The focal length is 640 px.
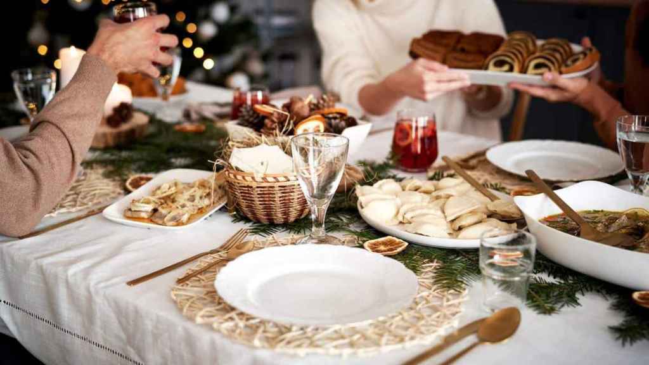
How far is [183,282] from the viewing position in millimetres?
876

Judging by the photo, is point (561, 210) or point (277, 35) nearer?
point (561, 210)

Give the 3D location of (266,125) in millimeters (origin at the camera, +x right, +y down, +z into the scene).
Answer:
(-117, -115, 1295)

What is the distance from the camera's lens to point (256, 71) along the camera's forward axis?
4.36m

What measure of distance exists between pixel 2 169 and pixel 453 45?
1.47 m

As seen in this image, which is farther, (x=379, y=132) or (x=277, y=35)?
(x=277, y=35)

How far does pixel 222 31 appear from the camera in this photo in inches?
157

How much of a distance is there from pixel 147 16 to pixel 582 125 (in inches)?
111

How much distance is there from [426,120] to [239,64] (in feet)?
10.1

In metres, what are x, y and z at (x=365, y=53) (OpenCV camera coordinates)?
(0.16, -0.50, 2.50)

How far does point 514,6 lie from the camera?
3627mm

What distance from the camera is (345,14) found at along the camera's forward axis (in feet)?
8.23

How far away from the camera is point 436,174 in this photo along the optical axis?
1342 mm

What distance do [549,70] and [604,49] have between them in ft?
5.84

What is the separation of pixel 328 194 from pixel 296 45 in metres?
5.00

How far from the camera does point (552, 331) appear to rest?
2.48 ft

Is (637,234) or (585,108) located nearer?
(637,234)

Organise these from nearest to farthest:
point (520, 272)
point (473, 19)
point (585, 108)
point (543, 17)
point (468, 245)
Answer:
point (520, 272) → point (468, 245) → point (585, 108) → point (473, 19) → point (543, 17)

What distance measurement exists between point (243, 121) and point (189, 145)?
32 centimetres

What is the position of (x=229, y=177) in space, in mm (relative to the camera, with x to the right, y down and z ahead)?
(-160, -8, 1081)

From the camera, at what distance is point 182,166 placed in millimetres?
1475

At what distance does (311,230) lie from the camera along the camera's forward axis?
1.07 meters

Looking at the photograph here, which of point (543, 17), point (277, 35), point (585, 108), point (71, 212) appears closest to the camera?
point (71, 212)
